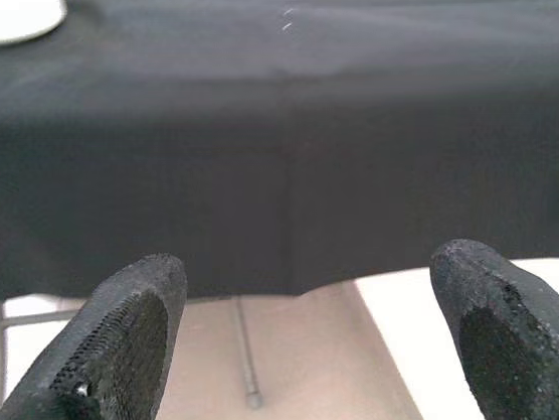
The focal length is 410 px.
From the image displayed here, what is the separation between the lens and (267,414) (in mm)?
832

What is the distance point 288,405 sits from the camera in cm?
84.8

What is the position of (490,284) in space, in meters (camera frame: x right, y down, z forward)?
(0.039, 0.014, 0.076)

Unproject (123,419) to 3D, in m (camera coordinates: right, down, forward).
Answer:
(-0.025, 0.034, 0.065)

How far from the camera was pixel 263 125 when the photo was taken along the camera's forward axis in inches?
8.99

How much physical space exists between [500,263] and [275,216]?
7.98 inches

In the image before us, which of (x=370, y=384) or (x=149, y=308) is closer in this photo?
(x=149, y=308)

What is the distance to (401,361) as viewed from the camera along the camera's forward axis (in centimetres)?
81.0

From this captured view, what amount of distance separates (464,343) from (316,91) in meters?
0.169

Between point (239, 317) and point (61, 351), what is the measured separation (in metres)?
0.944

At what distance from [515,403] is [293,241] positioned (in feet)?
0.757

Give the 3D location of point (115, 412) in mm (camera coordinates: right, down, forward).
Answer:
(-26, 32, 63)

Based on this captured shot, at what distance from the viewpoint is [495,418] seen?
0.072 m

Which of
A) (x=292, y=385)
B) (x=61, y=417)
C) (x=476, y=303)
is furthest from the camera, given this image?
(x=292, y=385)

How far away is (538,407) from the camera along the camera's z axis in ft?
0.204

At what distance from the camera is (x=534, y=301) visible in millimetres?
68

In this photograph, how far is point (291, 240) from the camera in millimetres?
295

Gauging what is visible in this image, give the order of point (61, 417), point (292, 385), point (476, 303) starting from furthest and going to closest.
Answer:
point (292, 385), point (476, 303), point (61, 417)

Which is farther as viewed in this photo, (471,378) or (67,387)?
(471,378)

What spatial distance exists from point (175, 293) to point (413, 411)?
848 mm

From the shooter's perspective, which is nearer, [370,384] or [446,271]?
[446,271]

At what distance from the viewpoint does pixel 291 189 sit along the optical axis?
0.865ft
